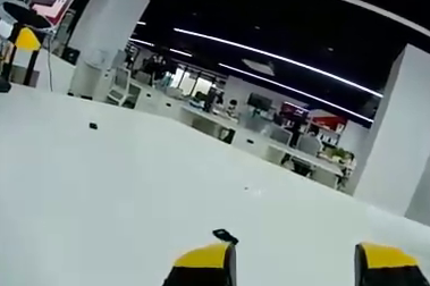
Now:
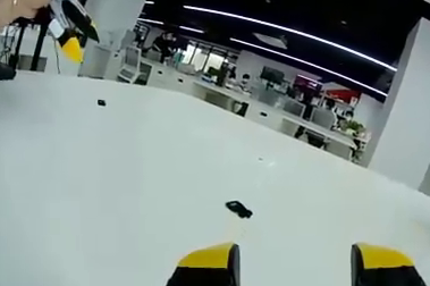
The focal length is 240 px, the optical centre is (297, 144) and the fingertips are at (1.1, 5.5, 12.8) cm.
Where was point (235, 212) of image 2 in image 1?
[222, 239]
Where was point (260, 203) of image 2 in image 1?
[248, 230]
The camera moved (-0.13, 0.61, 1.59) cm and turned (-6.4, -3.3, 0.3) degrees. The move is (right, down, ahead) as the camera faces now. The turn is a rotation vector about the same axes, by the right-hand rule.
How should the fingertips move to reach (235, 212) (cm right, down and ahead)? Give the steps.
Same point in image 1: (222, 239)
Lens distortion: too large to triangulate
Estimated depth ~ 26.1 cm
Right of the camera ~ -7.0 cm
Down from the camera ~ 7.8 cm
Offset = (right, down, depth) - fingertips = (-7.0, 7.8, 26.1) - (1.1, 5.5, 12.8) = (-8.1, 2.3, 13.3) cm
Is that point where the fingertips would close? no
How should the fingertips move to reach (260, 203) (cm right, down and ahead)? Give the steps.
Same point in image 1: (248, 230)
Lens distortion: small
Without the rotation = (248, 230) rotated by (6.4, 3.3, -0.3) degrees = (264, 200)
Parallax in x = 264 - 260 = 4 px, too small to triangulate
Estimated depth ~ 31.0 cm
Right of the camera ~ -4.9 cm
Down from the camera ~ 7.9 cm
Offset = (right, down, depth) - fingertips = (-4.9, 7.9, 31.0) - (1.1, 5.5, 12.8) = (-6.0, 2.4, 18.2) cm
Is that point where the fingertips would close? no
